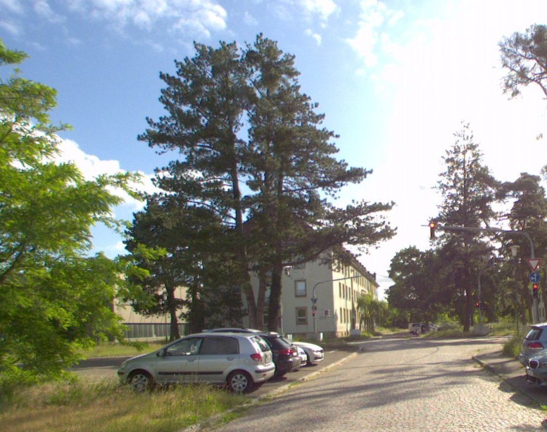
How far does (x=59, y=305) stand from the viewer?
14.2 m

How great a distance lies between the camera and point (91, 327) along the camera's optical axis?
42.7 feet

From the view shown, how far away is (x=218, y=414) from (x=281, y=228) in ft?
79.4

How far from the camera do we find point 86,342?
12750 millimetres

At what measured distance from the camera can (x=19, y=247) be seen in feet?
45.7

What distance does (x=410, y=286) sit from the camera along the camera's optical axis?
64512mm

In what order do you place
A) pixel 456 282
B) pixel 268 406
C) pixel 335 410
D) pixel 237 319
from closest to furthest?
pixel 335 410 → pixel 268 406 → pixel 456 282 → pixel 237 319

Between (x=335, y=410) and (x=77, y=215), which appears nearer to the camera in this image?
(x=335, y=410)

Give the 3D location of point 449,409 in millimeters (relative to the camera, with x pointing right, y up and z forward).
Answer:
(2920, -3197, 7393)

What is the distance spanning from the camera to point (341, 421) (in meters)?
7.16

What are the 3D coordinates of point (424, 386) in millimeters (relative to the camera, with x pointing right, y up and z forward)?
(3482, -3872, 10488)

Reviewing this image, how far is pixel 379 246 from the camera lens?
31691 millimetres

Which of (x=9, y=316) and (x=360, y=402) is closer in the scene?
(x=360, y=402)

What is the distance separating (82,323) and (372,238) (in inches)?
877

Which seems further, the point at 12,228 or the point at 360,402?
the point at 12,228

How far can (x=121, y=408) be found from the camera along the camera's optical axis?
10070 millimetres

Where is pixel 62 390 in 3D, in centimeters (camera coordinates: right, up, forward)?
(-452, -387, 1183)

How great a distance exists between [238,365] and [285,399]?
6.70ft

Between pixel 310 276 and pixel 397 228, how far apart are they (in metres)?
31.9

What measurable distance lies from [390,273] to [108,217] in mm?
57352

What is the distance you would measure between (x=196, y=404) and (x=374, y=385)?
175 inches

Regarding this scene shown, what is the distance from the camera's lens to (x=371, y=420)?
6970 mm

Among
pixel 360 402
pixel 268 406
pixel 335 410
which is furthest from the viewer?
pixel 268 406
